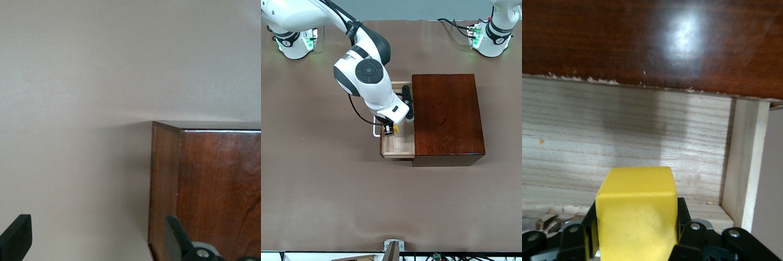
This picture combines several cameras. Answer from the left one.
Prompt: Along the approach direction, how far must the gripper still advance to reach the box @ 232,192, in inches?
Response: Around 8.9 inches

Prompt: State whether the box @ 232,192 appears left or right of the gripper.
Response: Right

